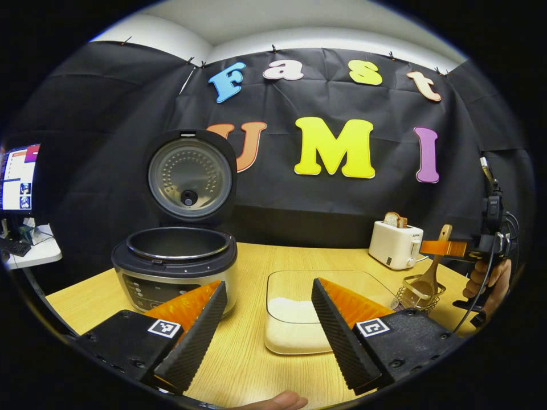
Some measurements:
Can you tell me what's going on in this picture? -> A gripper with orange and black fingers is held over a wooden table with an open rice cooker, a clear container and a white toaster, in front of a black curtain decorated with colorful letters.
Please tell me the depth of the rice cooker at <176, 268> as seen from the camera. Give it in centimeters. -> 19.2 centimetres
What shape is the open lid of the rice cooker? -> The open lid is round.
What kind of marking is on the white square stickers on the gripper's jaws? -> A black-and-white square marker pattern
